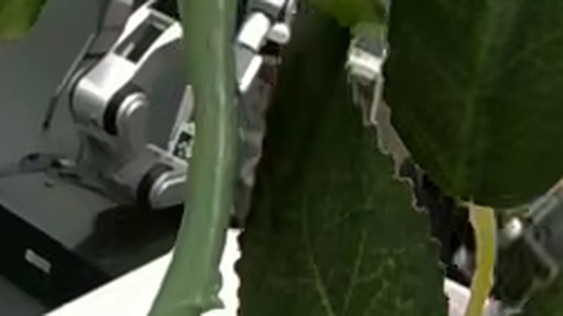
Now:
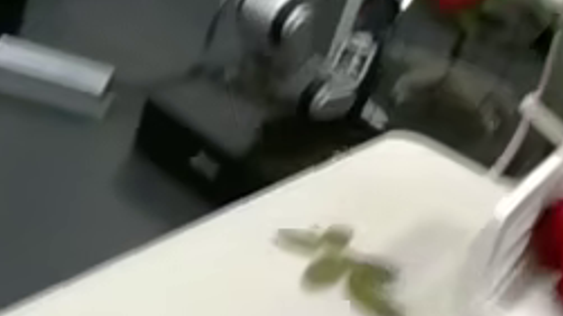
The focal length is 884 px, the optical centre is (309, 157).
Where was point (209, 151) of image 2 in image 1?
[41, 245]
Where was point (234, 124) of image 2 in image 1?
[68, 216]
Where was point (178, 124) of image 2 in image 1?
[7, 218]
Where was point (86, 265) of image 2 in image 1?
out of view
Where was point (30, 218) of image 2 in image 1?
out of view
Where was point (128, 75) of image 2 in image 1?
out of view
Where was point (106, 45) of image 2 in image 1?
out of view
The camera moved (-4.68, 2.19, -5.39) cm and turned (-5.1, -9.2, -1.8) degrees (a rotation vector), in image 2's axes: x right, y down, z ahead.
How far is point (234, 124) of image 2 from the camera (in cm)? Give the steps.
Same point in image 1: (68, 216)
Lens distortion: small
Corrected for the turn = (68, 216) rotated by (5.1, 9.2, 1.8) degrees = (215, 131)
Disparity in x = 215 - 234 = -19 px
Pixels from centre = 215 - 309 = -94 px
Depth = (focal length * move right - pixels from centre * move ahead) / disparity = (884 * (-4.68) - (-94) * (-5.39)) / (-19) = (-4137.12 - 506.66) / (-19) = -4643.78 / (-19) = 244.4 cm
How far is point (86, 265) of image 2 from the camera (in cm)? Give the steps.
Same point in image 1: out of view, so can't triangulate
Depth: about 199.9 cm
